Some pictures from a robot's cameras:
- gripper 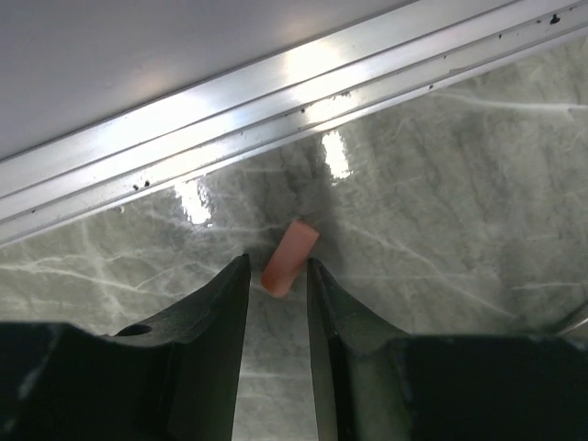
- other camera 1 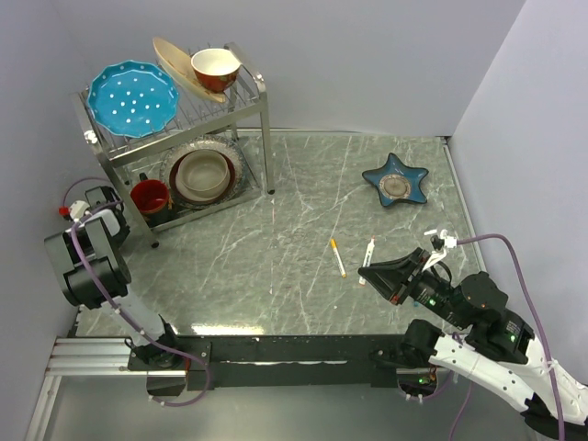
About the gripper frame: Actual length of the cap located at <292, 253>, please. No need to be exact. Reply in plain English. In the real world, the longest dimension of the cap located at <292, 253> is about 0.03 meters.
